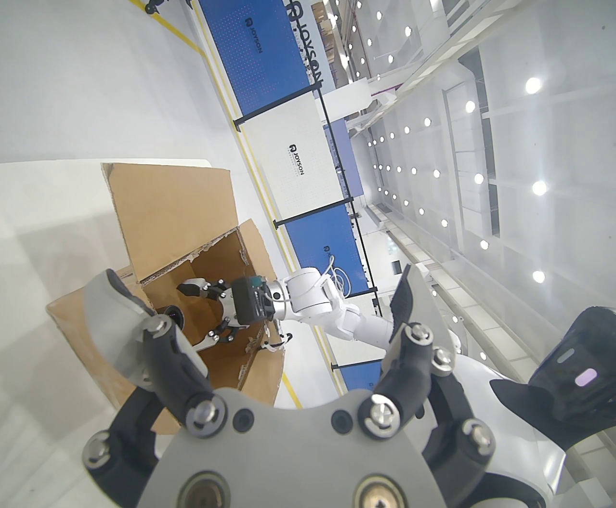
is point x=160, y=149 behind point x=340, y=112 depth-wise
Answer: Nope.
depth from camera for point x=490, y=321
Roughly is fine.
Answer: It's roughly 5.3m from the lens.
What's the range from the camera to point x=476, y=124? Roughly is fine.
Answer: Looks like 4.8m.
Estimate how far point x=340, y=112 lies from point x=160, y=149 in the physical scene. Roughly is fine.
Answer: Around 4.7m, point to point.
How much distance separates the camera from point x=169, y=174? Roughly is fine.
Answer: I'd say 0.3m.
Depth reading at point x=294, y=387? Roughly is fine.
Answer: Depth: 2.5m.
